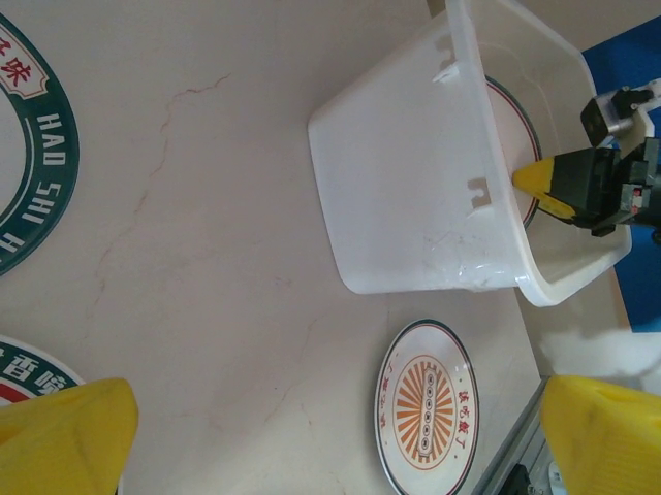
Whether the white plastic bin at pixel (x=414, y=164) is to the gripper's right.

yep

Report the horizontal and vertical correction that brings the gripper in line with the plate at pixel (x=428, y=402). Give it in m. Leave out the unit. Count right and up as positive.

(0.10, -0.26)

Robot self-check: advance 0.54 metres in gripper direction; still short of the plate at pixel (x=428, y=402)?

nope

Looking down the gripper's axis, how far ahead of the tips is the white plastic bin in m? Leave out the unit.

0.22

